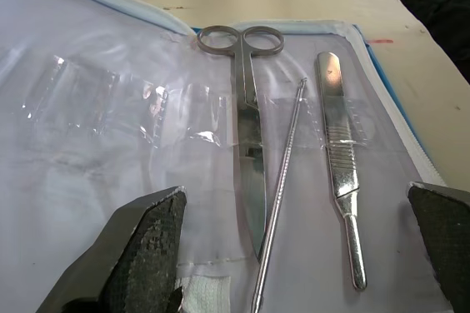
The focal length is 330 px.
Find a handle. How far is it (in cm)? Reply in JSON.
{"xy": [351, 223], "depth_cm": 9.7}
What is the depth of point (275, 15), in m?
0.19
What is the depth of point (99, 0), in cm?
15.4
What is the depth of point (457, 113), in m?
0.14
